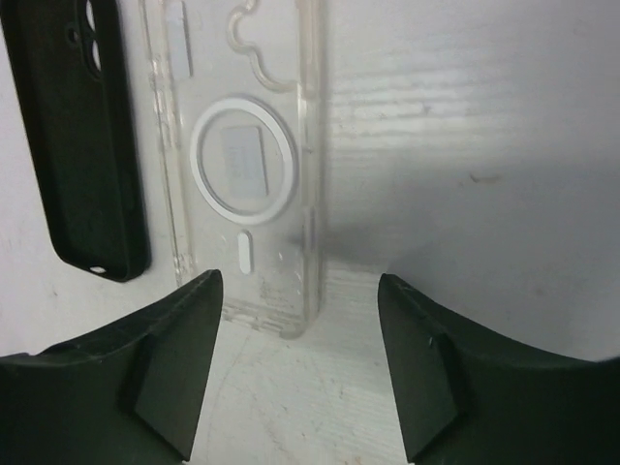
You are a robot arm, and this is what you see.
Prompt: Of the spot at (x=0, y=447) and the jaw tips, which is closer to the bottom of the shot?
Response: The spot at (x=0, y=447) is closer to the bottom edge than the jaw tips.

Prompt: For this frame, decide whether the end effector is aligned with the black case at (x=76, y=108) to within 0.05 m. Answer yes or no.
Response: No.

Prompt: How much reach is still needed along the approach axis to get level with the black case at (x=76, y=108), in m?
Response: Ignoring sideways offset, the black case at (x=76, y=108) is ahead of the fingertips along the gripper's pointing direction by 0.089 m.

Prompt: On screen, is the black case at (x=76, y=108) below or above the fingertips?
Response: In the shot, the black case at (x=76, y=108) is above the fingertips.

